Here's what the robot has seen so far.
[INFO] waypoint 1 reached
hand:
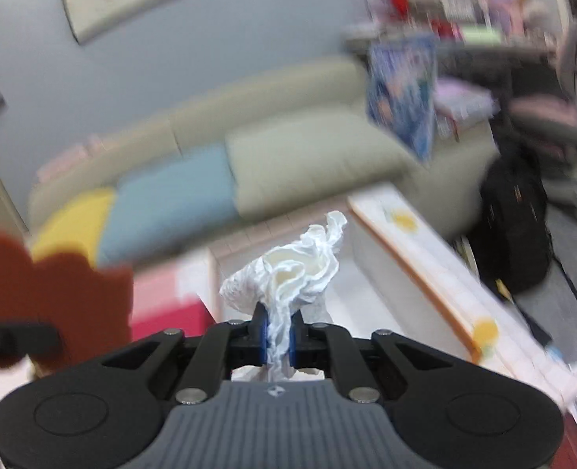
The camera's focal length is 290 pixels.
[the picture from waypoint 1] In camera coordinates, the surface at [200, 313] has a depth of 12.7 inches.
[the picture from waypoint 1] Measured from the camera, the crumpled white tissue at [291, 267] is 5.1 inches away.
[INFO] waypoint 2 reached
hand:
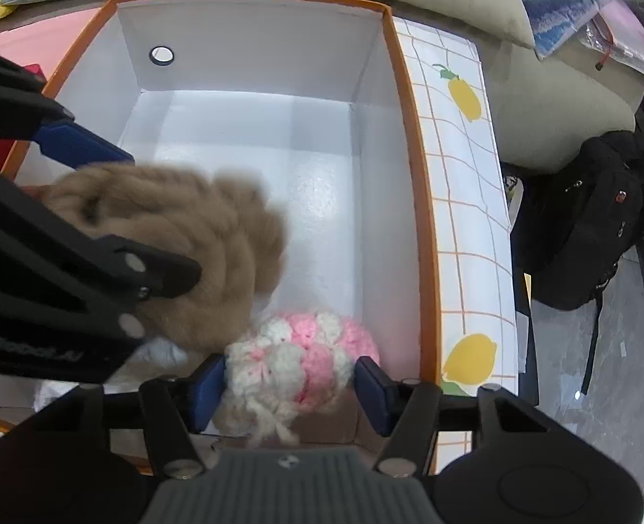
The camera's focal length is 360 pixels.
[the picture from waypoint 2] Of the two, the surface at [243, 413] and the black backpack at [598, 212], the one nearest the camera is the surface at [243, 413].
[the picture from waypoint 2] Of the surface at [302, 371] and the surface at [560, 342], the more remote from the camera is the surface at [560, 342].
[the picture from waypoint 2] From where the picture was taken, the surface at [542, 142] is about 23.9 inches away.
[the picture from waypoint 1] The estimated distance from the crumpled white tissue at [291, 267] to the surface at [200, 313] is 9.2 inches.
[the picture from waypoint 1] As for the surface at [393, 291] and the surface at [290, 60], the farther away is the surface at [290, 60].
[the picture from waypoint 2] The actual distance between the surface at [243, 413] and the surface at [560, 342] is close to 34.9 inches.
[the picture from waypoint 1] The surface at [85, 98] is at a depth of 44.7 inches.
